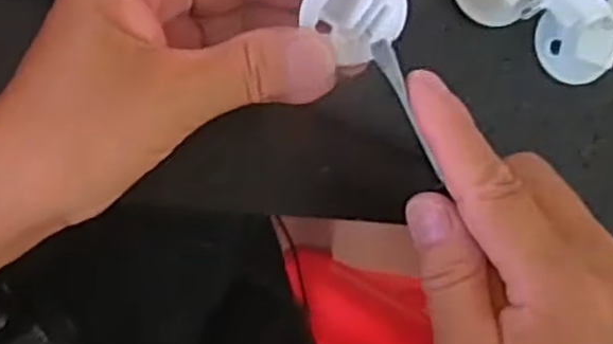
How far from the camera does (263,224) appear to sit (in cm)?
49.7

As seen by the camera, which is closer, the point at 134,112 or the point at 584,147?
the point at 134,112

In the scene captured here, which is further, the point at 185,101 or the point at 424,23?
the point at 424,23

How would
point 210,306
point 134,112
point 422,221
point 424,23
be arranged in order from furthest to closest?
1. point 210,306
2. point 424,23
3. point 422,221
4. point 134,112

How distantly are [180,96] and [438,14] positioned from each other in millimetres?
124

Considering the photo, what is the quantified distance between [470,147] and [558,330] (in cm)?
5.9

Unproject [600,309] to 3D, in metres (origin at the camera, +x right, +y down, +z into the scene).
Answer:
(0.082, 0.039, 0.234)

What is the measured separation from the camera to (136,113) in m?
0.23

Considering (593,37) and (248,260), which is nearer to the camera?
(593,37)

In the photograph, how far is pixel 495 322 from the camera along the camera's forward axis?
249 mm

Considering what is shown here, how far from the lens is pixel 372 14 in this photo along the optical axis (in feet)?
0.84

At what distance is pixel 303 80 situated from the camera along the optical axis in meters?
0.25

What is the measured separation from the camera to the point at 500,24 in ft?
1.03

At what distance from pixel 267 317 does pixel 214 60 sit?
29.2cm

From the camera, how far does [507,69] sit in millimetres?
323

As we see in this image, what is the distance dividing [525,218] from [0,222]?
0.16m

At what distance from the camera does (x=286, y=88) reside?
25.3 cm

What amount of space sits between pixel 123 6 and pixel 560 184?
0.485 ft

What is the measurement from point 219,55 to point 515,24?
0.14m

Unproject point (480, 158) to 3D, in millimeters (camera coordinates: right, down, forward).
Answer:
(52, -4, 249)

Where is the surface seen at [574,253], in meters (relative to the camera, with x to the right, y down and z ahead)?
(0.077, 0.024, 0.242)

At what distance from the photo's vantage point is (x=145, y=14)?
23.9cm

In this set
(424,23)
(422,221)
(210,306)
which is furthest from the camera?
(210,306)
